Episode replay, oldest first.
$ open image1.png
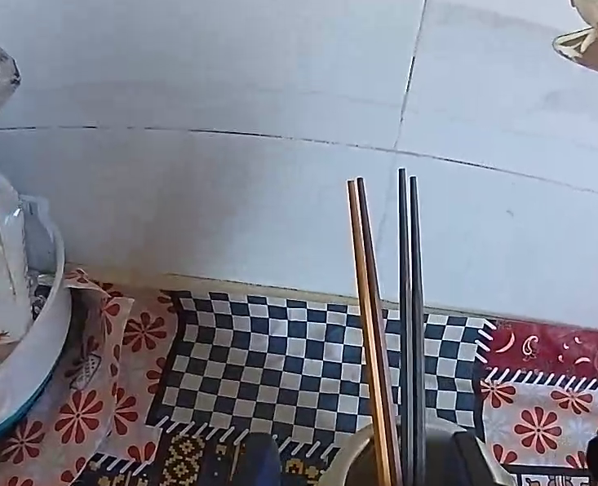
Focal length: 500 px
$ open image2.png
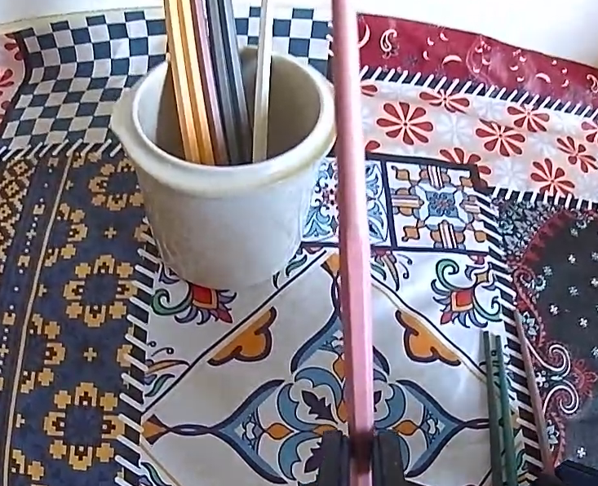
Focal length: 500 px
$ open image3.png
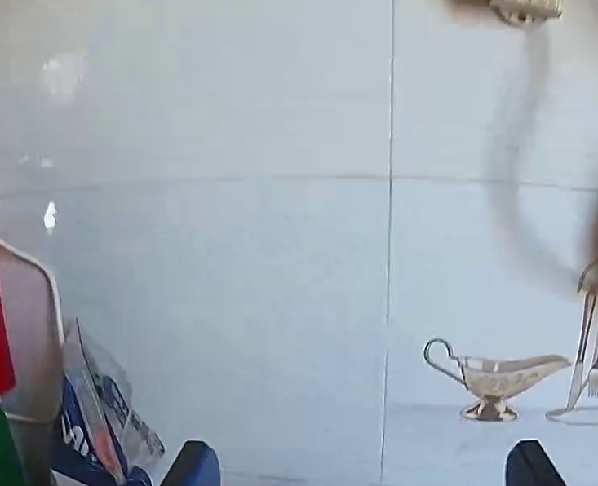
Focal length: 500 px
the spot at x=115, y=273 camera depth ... 18 inches
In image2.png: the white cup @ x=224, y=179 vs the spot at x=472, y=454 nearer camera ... the white cup @ x=224, y=179
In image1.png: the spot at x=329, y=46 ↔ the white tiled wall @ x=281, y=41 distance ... 1 inch
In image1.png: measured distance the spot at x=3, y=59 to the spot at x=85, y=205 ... 6 inches
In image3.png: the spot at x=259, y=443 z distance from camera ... 18 inches
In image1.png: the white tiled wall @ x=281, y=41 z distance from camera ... 10 inches
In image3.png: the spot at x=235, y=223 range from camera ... 17 inches
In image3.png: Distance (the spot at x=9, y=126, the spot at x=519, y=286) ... 21 inches
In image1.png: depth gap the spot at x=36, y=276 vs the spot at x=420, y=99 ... 2 inches
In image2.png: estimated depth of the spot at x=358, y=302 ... 5 inches
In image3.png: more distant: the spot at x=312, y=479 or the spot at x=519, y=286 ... the spot at x=312, y=479
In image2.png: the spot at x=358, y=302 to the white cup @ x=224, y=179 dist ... 3 inches
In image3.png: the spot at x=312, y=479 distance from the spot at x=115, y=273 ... 11 inches
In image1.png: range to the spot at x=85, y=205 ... 14 inches
